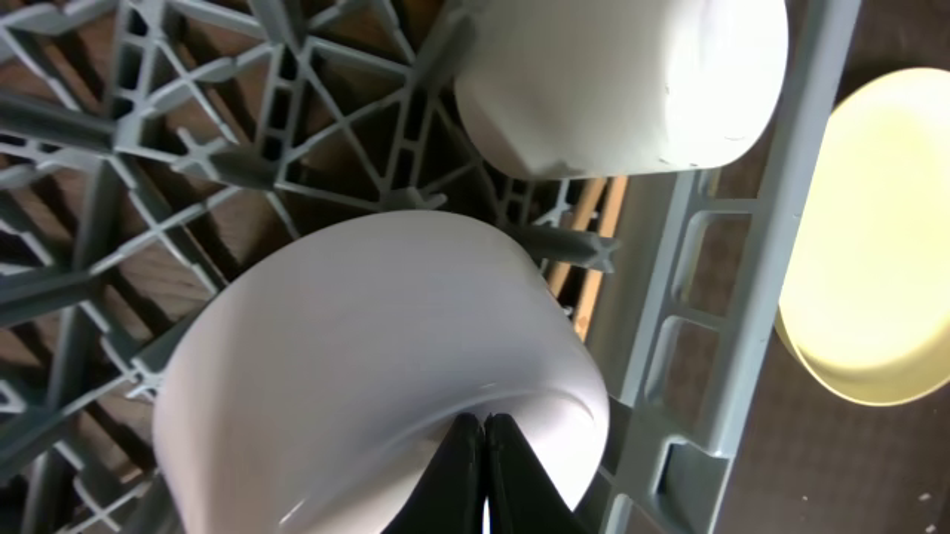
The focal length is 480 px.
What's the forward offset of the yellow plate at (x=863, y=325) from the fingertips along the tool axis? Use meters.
Around 0.175 meters to go.
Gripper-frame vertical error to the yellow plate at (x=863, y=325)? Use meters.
Move 0.087 meters down.
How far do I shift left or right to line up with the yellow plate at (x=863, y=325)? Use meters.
Roughly 0.235 meters right.
